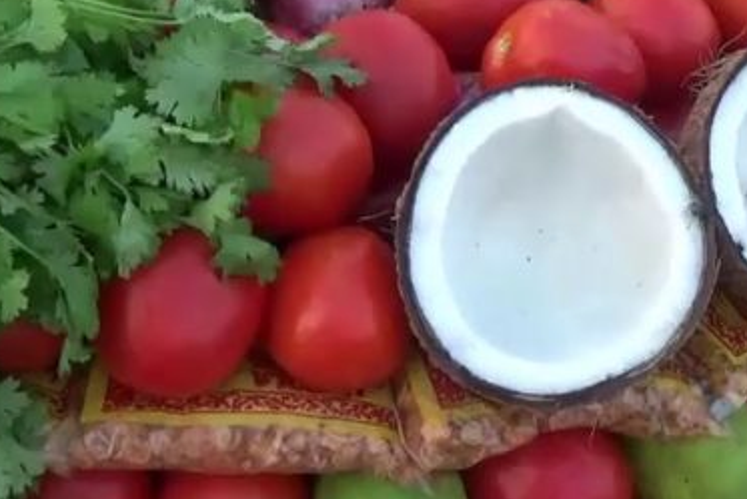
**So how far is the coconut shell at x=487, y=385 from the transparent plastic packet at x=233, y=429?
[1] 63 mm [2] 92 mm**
2

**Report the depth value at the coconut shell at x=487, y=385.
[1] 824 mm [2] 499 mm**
1

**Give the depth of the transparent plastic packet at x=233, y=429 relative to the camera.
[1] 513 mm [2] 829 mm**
2

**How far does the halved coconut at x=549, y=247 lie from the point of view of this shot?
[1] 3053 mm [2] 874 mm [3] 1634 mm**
2

